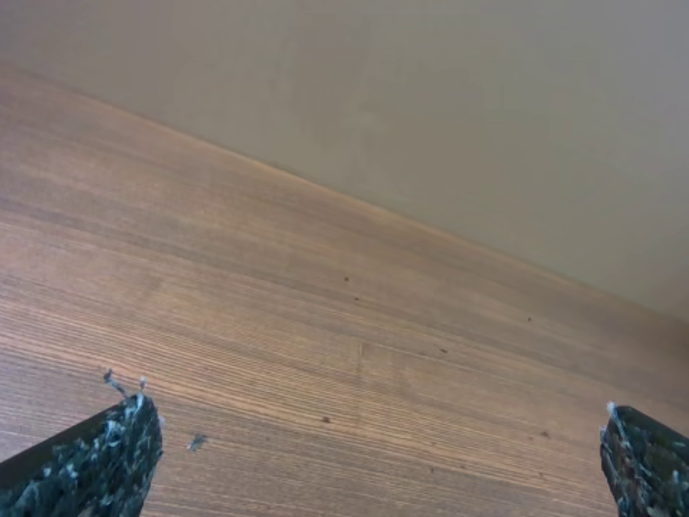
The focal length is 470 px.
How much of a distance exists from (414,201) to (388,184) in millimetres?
44

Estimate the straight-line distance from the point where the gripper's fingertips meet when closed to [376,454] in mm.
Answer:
224

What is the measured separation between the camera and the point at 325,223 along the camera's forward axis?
20.99 inches

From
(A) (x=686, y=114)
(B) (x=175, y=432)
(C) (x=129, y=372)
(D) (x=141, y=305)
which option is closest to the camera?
(B) (x=175, y=432)

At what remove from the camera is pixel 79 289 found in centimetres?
32.7

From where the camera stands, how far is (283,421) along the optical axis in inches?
11.64

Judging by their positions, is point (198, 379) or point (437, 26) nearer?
point (198, 379)

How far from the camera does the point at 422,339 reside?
0.419 metres

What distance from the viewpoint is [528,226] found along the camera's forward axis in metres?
0.640

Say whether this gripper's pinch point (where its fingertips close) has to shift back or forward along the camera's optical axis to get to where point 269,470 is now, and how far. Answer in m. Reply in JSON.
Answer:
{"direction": "forward", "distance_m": 0.171}

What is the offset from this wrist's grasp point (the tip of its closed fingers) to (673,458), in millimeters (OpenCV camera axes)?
(45, -2, -25)

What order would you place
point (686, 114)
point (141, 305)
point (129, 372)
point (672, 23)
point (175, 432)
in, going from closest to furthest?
point (175, 432) < point (129, 372) < point (141, 305) < point (672, 23) < point (686, 114)

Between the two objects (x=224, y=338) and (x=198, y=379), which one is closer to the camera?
(x=198, y=379)

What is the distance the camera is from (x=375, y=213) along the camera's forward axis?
608 millimetres

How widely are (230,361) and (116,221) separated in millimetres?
168

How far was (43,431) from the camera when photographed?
0.798 ft

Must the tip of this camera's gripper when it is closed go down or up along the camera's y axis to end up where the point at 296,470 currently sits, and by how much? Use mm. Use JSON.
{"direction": "down", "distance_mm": 88}

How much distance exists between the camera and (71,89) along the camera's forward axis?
568 millimetres

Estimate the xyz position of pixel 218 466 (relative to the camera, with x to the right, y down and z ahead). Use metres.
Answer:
(-0.067, 0.113, 0.259)

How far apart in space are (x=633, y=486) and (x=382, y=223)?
0.514 meters

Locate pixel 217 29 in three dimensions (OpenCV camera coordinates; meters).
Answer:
(-0.141, -0.257, 0.535)

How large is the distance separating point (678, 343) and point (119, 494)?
764mm

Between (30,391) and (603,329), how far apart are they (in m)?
0.592

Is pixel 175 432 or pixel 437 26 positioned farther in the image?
pixel 437 26

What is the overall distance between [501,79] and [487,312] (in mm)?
280

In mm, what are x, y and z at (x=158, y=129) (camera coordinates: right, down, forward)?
(-216, -151, 567)

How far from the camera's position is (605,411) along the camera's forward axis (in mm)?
430
